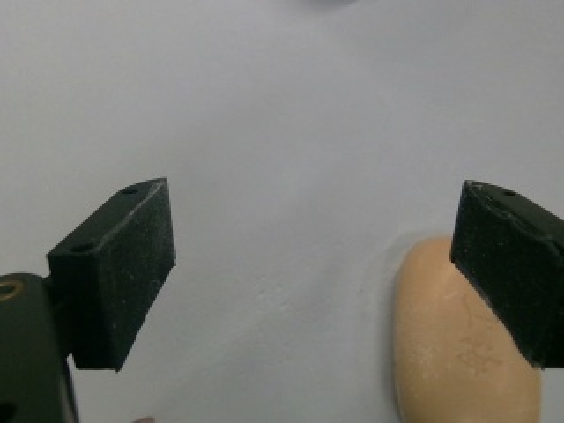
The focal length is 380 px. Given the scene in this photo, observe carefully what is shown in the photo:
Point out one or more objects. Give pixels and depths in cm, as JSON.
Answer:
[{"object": "soap", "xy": [443, 344], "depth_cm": 15.2}]

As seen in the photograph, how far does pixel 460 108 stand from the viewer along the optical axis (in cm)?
23.3

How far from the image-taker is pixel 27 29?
0.843 feet

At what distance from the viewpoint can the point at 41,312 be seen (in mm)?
64

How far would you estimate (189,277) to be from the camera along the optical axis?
0.612 ft

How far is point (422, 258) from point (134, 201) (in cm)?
13.1

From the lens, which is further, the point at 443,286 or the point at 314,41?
the point at 314,41

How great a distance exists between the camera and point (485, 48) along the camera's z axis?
0.834ft

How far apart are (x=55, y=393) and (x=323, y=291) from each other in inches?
5.68

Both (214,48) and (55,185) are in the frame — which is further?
(214,48)

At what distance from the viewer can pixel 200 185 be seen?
0.208 m

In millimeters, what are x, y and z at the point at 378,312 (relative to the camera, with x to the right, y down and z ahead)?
(46, 48, 180)

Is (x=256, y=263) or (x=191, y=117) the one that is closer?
(x=256, y=263)

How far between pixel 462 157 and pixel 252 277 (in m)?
0.137

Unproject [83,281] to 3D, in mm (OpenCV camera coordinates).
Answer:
(-36, 13, 71)

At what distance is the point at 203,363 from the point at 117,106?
0.516ft

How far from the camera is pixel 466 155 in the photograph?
218 millimetres

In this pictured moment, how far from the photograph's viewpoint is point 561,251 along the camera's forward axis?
7.1cm
